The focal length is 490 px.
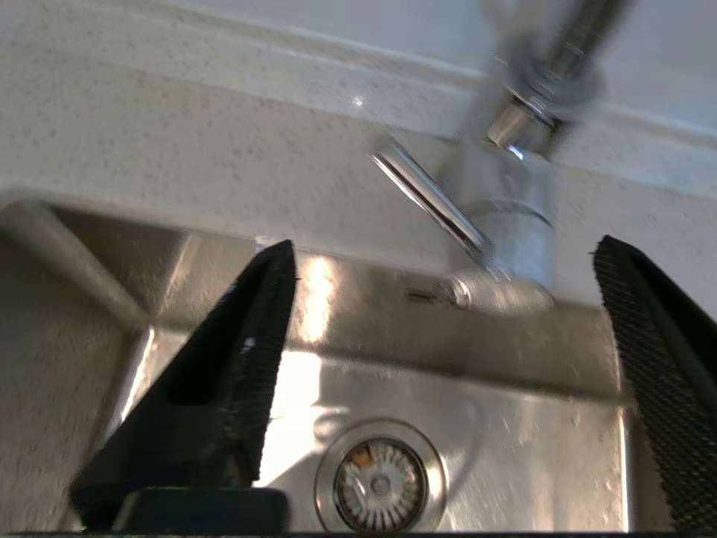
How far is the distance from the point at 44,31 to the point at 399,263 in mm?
261

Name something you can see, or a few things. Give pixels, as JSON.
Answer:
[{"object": "thin chrome lever", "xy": [429, 197]}]

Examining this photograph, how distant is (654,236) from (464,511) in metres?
0.303

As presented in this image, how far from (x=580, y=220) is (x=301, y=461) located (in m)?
0.323

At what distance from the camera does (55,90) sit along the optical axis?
33.5 centimetres

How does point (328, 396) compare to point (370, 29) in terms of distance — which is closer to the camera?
point (370, 29)

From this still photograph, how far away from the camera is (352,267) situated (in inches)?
12.77

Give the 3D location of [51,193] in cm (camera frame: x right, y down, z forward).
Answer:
(-18.2, -4.5, 31.0)

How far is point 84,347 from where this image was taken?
386 mm

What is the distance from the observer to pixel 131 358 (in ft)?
1.498

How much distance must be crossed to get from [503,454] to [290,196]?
1.097 ft

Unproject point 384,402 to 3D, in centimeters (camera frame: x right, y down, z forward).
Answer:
(2.6, 13.1, 47.9)

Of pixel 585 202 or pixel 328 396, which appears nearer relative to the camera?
pixel 585 202

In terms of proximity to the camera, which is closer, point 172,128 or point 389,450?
point 172,128

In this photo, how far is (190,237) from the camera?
0.322m

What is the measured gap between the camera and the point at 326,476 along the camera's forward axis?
1.488 feet

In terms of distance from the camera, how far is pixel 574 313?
0.333 metres

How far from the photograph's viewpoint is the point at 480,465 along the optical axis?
0.470 m
